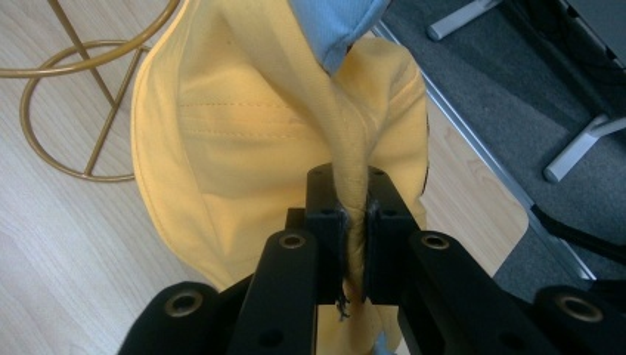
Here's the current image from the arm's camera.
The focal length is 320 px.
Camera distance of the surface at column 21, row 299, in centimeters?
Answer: 26.7 cm.
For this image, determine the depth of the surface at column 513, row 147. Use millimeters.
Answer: 1312 mm.
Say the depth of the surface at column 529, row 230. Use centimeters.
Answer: 124.7 cm.
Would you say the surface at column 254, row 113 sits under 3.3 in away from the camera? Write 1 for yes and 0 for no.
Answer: 0
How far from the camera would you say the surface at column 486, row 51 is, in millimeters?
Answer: 1423 mm.
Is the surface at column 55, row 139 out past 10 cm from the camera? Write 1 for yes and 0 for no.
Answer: 1
